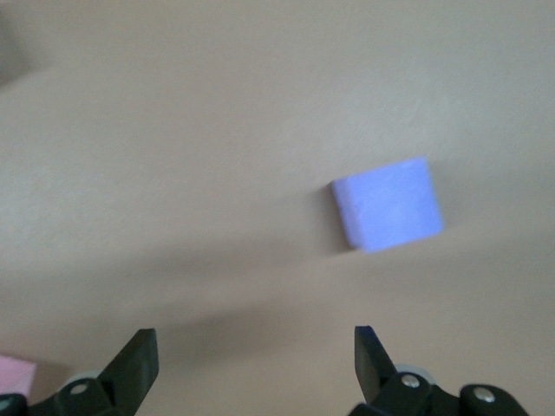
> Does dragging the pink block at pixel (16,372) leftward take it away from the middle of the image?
yes
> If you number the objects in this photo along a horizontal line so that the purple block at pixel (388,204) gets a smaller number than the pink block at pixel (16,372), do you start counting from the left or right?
right
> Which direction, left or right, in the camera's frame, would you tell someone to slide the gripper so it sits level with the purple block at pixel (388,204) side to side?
right
